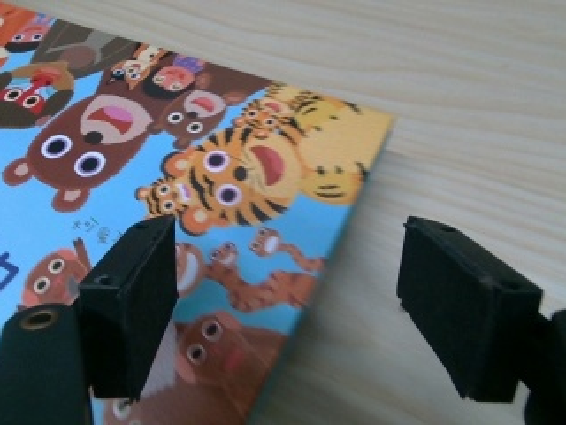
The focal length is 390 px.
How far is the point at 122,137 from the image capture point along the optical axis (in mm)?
138

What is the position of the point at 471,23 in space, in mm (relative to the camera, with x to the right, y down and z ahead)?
(99, -100, 211)

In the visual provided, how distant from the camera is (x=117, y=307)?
0.201 feet

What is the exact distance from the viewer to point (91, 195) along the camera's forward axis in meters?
0.125

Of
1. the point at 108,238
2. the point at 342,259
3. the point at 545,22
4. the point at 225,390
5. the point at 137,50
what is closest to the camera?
the point at 225,390

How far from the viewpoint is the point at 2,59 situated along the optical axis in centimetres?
16.6

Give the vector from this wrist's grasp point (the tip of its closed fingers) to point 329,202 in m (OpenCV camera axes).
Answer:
(0.015, -0.010, 0.009)

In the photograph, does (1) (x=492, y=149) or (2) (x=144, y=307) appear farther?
(1) (x=492, y=149)

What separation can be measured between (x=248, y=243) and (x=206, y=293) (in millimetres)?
19

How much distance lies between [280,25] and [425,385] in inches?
7.63

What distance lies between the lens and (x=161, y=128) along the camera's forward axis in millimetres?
140

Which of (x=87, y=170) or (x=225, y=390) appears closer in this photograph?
(x=225, y=390)

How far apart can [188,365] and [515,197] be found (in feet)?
0.444

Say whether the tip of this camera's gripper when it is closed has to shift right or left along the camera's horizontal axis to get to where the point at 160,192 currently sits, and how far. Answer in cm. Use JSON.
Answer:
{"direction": "left", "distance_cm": 4.0}

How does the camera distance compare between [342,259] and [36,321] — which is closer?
[36,321]

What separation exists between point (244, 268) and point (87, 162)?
0.236 feet

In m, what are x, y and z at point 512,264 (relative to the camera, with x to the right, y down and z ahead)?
(0.080, 0.018, 0.141)

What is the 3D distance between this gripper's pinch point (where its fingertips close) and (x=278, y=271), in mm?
11

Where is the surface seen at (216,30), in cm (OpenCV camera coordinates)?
(-3.9, -10.6, 22.2)

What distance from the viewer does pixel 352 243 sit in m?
0.148

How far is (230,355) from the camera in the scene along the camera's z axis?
98 mm

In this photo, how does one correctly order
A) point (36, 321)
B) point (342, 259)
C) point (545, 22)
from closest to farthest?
point (36, 321), point (342, 259), point (545, 22)

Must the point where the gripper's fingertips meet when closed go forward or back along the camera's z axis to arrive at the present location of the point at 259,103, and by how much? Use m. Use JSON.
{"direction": "forward", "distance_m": 0.033}

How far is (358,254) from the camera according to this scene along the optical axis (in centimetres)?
14.5

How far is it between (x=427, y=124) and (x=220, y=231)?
11.1 cm

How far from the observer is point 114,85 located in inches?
6.05
